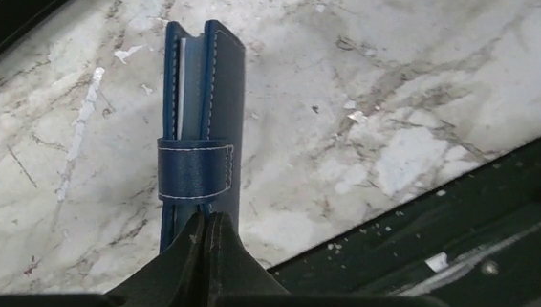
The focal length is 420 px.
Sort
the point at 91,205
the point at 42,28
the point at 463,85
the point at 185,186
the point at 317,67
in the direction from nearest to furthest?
the point at 185,186
the point at 42,28
the point at 91,205
the point at 317,67
the point at 463,85

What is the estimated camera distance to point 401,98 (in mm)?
305

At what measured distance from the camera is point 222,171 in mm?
144

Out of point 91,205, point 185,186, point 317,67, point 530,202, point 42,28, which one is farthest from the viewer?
point 530,202

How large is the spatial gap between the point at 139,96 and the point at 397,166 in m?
0.189

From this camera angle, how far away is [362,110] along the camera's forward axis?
29.9 centimetres

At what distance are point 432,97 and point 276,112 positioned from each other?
4.51 inches

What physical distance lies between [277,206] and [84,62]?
0.160 metres

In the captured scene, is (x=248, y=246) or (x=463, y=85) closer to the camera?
(x=248, y=246)

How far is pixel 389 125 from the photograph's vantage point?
0.305 m

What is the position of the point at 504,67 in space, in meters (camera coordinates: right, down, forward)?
(0.168, -0.062, 0.319)

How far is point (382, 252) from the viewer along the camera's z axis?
31.8 cm

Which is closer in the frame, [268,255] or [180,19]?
[180,19]

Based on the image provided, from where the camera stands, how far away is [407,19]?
11.72 inches

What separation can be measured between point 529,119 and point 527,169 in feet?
0.128

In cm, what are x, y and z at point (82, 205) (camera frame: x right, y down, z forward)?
(-12.5, 3.4, 26.4)

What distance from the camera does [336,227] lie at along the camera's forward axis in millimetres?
307

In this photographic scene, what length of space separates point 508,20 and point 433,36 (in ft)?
0.192

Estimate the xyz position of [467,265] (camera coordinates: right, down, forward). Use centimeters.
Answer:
(15.2, 8.7, 33.2)

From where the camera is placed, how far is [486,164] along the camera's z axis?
12.97 inches

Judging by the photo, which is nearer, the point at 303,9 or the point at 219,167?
the point at 219,167

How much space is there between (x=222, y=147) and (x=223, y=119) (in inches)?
0.57

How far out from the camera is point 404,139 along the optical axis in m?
0.309
